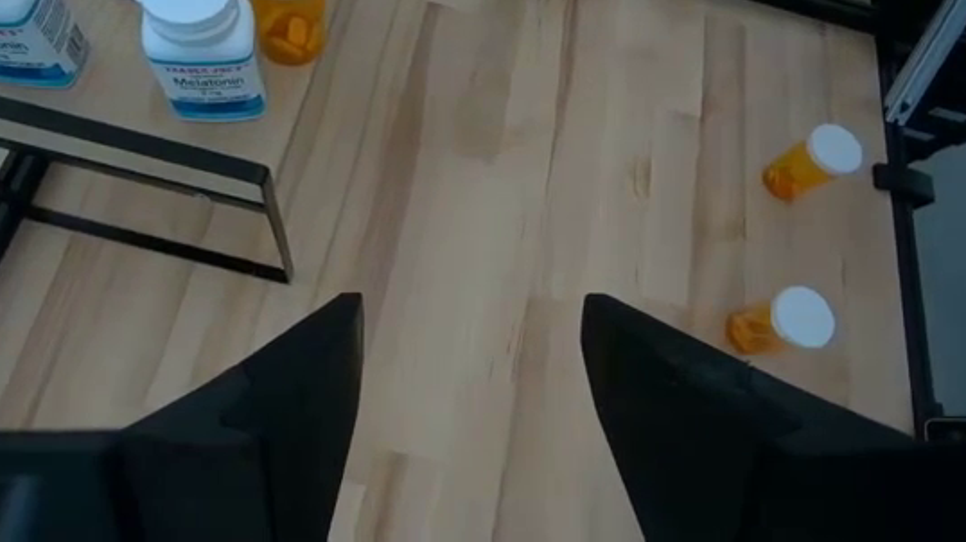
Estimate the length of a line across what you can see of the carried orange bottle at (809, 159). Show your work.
True size ~ 4.0 cm
Edge pixels: (802, 143), (821, 184)
Size in the image = sqrt((821 - 802)**2 + (184 - 143)**2) = 45 px
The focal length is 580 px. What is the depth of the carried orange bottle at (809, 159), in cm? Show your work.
Depth = focal length * true size / size in the image = 580 * 4.0 / 45 = 51.6 cm
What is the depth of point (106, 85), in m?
0.312
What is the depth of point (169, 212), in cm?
44.5
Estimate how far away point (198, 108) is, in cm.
30.1
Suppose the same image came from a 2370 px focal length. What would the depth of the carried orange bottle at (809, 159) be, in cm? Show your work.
Depth = focal length * true size / size in the image = 2370 * 4.0 / 45 = 210.7 cm
